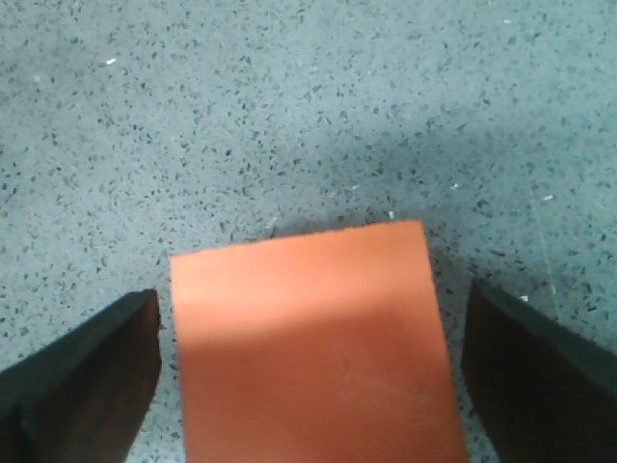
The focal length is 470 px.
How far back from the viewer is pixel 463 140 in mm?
178

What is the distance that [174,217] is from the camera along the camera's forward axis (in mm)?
176

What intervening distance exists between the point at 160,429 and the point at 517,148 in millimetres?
159

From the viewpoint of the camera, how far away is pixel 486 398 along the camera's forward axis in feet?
0.321

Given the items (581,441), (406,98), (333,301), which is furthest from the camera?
(406,98)

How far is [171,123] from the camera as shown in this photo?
7.33 inches

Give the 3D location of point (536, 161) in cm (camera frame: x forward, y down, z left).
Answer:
(17.4, -1.8, -8.3)

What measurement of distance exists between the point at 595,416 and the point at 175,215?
144mm

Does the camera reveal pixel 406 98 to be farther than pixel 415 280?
Yes

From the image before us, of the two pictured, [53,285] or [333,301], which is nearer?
[333,301]

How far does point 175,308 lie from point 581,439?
8.0 cm

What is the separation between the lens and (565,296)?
161 mm

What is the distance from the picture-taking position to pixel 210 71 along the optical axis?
19.1 cm

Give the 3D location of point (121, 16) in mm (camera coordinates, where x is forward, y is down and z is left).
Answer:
(200, -81, 79)

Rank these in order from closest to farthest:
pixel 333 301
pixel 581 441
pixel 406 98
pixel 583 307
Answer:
pixel 581 441, pixel 333 301, pixel 583 307, pixel 406 98

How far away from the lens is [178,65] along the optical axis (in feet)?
0.633

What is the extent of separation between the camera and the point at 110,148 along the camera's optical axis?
0.606ft

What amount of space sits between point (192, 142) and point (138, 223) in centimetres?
3.7

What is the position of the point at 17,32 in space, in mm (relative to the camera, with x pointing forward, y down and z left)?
(201, -75, 123)

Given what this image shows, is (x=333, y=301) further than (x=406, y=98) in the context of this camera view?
No

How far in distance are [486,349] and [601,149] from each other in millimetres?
115

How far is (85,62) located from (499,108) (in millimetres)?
166

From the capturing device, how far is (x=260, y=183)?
0.178 meters
